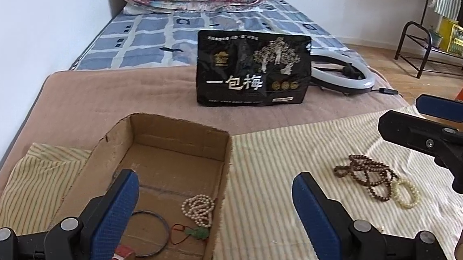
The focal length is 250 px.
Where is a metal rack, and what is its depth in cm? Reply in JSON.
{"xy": [423, 40], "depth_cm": 150.7}
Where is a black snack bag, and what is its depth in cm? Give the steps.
Location: (247, 68)
Edge pixels: (252, 105), (255, 32)
Apparent span = √((255 − 252)² + (105 − 32)²) = 73 px
Actual span ≈ 14.6 cm
Distance from the camera = focal length × actual span ÷ apparent span = 250 × 14.6 ÷ 73 = 50.0 cm
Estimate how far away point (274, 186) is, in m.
0.350
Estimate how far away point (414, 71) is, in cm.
155.8
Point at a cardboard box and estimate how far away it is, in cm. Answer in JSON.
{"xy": [179, 160], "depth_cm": 37.9}
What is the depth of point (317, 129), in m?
0.455
